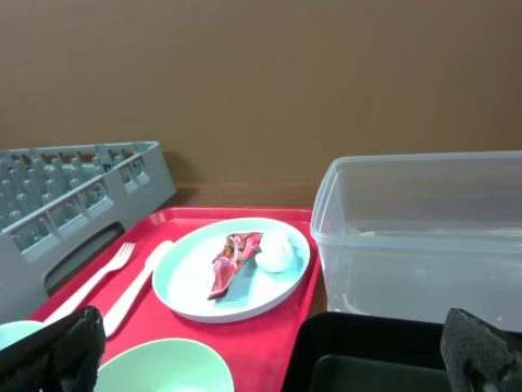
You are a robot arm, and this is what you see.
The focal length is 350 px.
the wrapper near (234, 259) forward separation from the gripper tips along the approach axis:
0.285 m
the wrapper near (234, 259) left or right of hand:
left
